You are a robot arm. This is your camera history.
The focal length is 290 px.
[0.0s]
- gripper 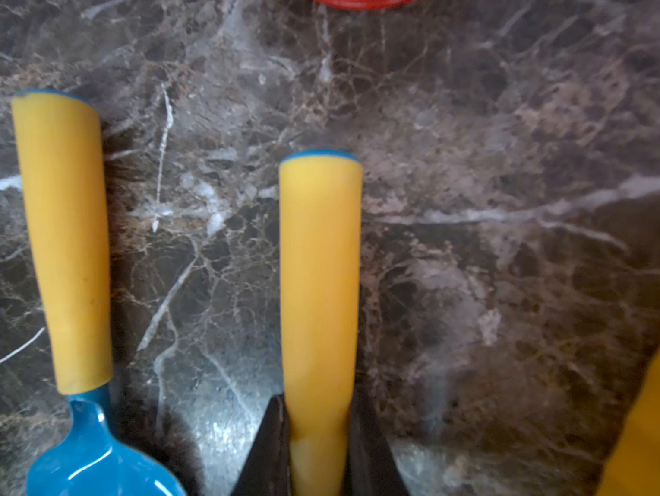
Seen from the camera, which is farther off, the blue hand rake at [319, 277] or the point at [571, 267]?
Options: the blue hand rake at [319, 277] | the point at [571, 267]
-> the point at [571, 267]
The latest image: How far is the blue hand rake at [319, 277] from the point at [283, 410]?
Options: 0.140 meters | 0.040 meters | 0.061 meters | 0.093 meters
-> 0.040 meters
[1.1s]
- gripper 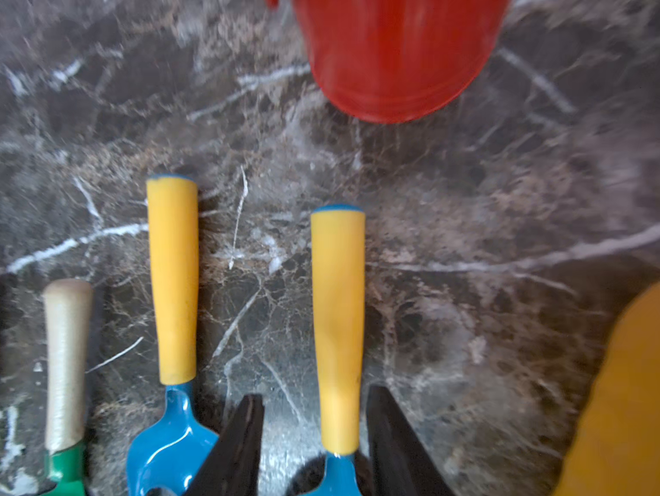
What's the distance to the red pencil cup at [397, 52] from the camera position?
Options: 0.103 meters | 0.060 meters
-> 0.103 meters
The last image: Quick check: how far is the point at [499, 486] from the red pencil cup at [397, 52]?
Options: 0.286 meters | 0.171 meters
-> 0.171 meters
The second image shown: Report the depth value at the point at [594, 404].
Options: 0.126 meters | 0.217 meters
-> 0.126 meters
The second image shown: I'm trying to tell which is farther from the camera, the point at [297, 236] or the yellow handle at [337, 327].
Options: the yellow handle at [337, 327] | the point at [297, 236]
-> the point at [297, 236]
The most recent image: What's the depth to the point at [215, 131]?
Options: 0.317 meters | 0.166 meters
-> 0.166 meters
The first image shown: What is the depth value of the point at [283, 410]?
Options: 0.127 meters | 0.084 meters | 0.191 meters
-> 0.084 meters
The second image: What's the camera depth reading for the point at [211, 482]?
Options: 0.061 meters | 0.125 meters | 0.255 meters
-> 0.061 meters
